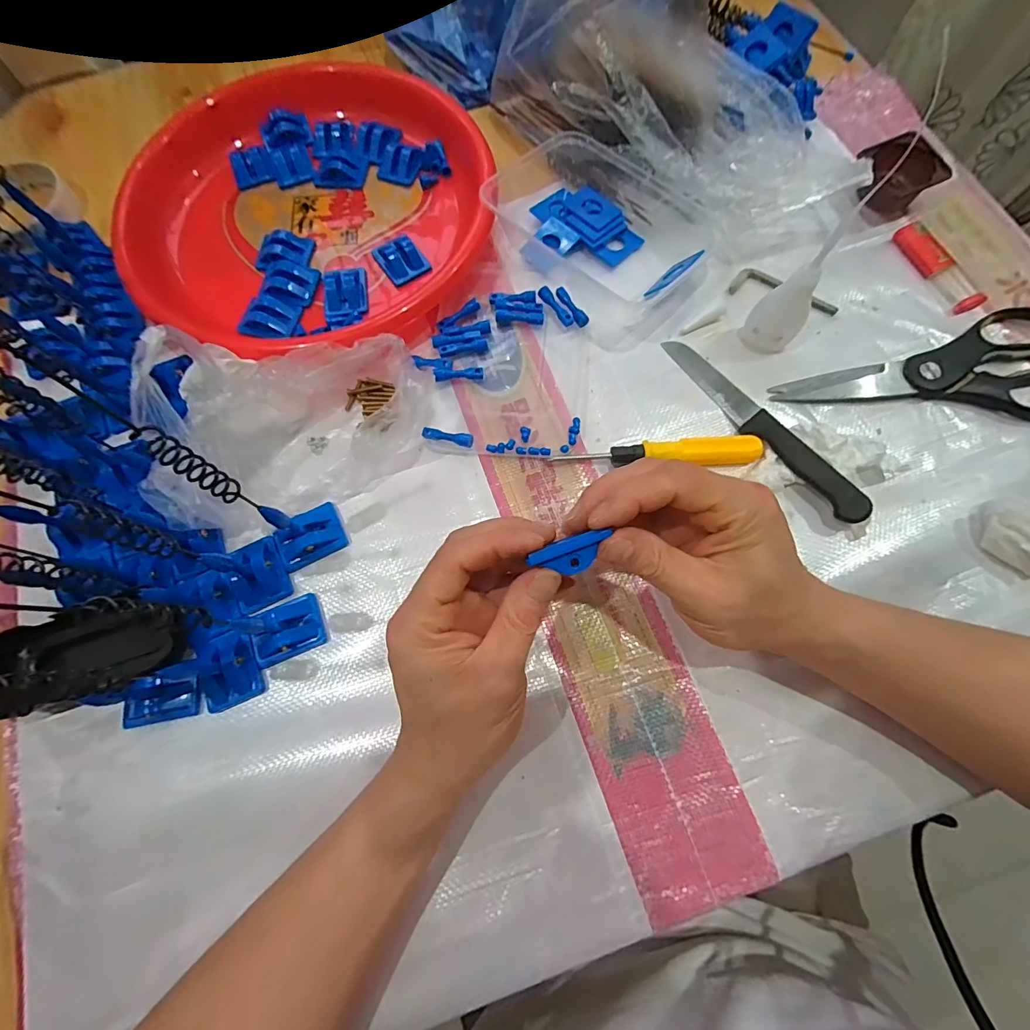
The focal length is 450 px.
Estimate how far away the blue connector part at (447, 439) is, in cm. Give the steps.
Edge pixels: (421, 434), (474, 442)
True size parallel to the image plane ≈ 3.8 cm
Size in pixels = sqrt((474 - 421)^2 + (442 - 434)^2) = 54 px
Distance from the camera = focal length * true size / size in pixels = 450 * 3.8 / 54 = 31.7 cm
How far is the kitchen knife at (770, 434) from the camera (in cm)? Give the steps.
Edge pixels: (662, 342), (866, 520)
True size parallel to the image plane ≈ 18.6 cm
Size in pixels = sqrt((866 - 662)^2 + (520 - 342)^2) = 271 px
Distance from the camera = focal length * true size / size in pixels = 450 * 18.6 / 271 = 30.9 cm
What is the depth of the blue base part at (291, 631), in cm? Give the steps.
Edge pixels: (254, 645), (323, 615)
True size parallel to the image plane ≈ 4.7 cm
Size in pixels = sqrt((323 - 254)^2 + (645 - 615)^2) = 75 px
Distance from the camera = focal length * true size / size in pixels = 450 * 4.7 / 75 = 28.2 cm
